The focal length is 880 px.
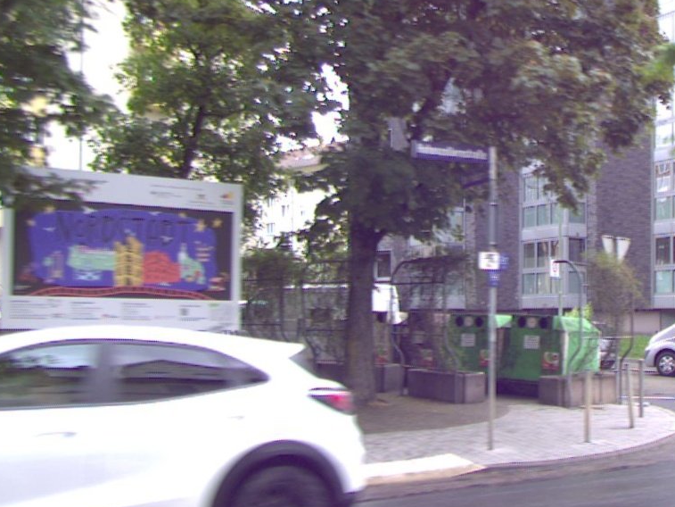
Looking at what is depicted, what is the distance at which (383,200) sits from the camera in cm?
1463

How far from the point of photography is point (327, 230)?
16.7 metres

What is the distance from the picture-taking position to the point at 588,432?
11.1 meters

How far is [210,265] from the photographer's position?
42.2ft

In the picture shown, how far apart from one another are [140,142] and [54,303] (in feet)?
29.8

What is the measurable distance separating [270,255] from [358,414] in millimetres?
12457

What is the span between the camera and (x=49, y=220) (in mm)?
12154

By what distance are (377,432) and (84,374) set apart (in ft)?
6.22

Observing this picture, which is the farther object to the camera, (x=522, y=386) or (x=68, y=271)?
(x=522, y=386)

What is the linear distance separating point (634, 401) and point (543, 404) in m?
1.64

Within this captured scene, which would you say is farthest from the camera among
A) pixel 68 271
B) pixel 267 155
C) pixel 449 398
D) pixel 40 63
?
pixel 267 155

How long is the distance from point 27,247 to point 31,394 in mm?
7079

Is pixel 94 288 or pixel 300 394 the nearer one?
pixel 300 394

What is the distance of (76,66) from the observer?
405 inches

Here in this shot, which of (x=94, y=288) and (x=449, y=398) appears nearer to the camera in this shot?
(x=94, y=288)

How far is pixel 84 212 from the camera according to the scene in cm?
1232

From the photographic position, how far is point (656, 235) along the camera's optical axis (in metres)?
32.8

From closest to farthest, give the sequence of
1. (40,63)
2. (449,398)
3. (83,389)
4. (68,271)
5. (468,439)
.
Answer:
1. (83,389)
2. (40,63)
3. (468,439)
4. (68,271)
5. (449,398)

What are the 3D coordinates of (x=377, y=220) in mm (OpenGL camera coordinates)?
(732, 540, -15327)

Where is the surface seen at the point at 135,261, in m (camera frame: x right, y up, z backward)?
(-2.65, -0.13, -12.50)

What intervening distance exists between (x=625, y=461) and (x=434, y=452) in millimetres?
3921

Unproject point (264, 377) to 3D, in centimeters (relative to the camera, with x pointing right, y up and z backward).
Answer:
(-45, -76, -578)

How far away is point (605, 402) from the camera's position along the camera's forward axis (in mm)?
14140
